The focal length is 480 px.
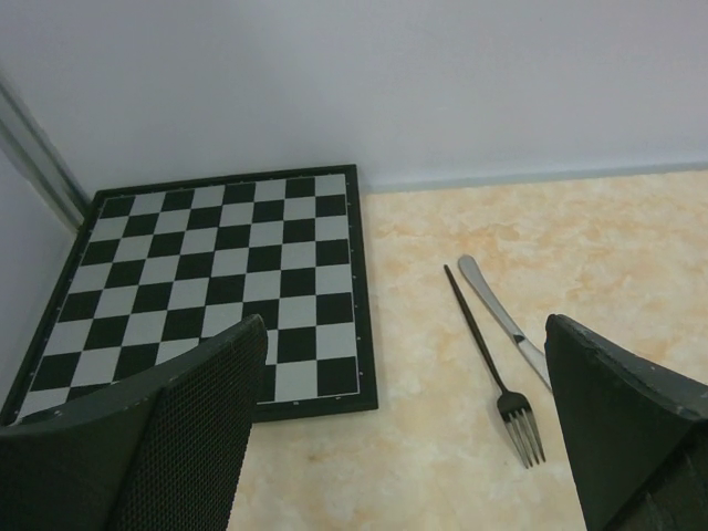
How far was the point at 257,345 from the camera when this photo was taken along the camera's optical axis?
14.3 centimetres

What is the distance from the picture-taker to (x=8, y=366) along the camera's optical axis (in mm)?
486

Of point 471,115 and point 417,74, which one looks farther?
point 471,115

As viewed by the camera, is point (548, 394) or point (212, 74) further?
point (212, 74)

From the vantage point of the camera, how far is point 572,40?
1.588ft

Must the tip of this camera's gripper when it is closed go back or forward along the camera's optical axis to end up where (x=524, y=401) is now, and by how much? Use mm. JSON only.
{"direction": "forward", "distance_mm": 246}

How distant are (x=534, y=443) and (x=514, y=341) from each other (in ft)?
0.32

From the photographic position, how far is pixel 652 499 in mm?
79

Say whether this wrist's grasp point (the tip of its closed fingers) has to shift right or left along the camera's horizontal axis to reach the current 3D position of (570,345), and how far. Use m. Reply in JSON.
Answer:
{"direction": "right", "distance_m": 0.041}

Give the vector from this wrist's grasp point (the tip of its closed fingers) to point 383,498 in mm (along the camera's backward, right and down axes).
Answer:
(-227, 7, 165)

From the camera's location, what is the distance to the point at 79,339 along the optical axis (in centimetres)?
47.4

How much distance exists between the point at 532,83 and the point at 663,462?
20.78 inches

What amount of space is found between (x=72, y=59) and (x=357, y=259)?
1.114 feet

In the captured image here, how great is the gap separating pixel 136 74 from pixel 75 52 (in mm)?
53

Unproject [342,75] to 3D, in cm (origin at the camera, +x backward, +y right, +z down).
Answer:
(-51.4, -1.1, -20.3)

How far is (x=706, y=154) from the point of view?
599 mm

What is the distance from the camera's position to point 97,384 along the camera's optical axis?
44.1 centimetres

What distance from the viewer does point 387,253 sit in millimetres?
531

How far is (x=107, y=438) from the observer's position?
75 millimetres

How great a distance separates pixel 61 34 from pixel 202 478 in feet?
1.68

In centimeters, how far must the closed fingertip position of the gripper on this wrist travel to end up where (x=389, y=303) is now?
34.2

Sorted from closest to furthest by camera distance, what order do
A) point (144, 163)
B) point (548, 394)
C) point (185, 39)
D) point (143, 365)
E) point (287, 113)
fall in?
point (548, 394), point (143, 365), point (185, 39), point (287, 113), point (144, 163)

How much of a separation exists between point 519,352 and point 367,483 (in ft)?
0.60

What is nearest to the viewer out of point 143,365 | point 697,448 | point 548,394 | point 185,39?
point 697,448

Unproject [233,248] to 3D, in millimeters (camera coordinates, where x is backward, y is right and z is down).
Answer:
(-528, -127, -18)

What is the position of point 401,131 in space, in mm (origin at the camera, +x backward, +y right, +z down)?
(-567, 57, -160)
